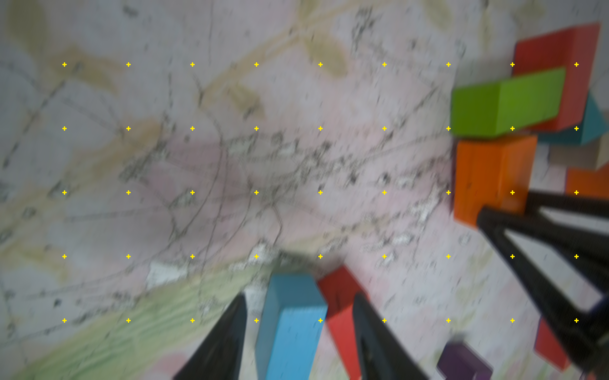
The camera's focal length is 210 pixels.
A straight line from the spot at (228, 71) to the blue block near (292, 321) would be 12 centimetres long.
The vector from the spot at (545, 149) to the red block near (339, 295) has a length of 23 centimetres.
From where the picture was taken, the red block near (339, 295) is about 13 centimetres away.
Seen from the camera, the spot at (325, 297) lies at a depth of 13 centimetres.
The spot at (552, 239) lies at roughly 11 centimetres from the camera.
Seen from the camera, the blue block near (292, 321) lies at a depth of 11 centimetres.
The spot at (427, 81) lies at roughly 14 centimetres from the camera.
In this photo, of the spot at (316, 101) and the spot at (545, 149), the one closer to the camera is the spot at (316, 101).
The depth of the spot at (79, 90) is 9 centimetres.
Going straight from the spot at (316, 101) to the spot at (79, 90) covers 10 centimetres.
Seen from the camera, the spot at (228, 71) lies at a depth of 10 centimetres.
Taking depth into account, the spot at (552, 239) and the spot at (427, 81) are 11 centimetres apart.
